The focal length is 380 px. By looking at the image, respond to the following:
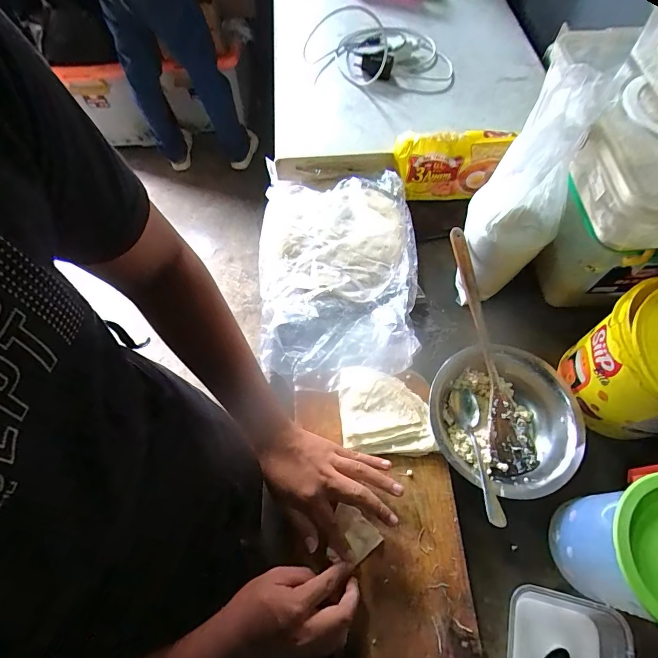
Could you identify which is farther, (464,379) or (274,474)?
(464,379)

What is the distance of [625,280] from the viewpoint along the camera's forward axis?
19.32 inches

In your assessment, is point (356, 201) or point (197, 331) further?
point (356, 201)

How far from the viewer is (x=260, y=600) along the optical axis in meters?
0.364

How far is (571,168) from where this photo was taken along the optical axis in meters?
0.435

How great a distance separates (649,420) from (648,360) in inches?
3.88

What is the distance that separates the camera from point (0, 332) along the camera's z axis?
19.1 centimetres

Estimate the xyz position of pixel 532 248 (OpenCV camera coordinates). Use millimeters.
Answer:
(273, -108, 501)

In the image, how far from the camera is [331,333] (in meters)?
0.569

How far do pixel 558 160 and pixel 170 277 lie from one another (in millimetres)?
441

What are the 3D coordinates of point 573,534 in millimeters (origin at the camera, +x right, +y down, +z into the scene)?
(259, 218, 387)

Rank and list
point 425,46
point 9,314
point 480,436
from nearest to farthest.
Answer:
point 9,314, point 480,436, point 425,46

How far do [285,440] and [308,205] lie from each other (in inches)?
15.28

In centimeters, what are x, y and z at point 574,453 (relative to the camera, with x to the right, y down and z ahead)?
(29.0, 14.7, 43.5)

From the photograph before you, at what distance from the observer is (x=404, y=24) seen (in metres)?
0.832

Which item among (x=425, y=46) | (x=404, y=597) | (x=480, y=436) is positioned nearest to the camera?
(x=404, y=597)

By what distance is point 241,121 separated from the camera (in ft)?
6.044

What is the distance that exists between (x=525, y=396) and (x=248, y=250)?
141.2cm

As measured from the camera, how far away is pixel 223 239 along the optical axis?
1.713m

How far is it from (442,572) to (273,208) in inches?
22.30

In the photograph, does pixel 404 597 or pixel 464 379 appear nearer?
pixel 404 597

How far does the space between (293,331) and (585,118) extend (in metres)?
0.426

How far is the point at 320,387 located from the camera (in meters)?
0.515
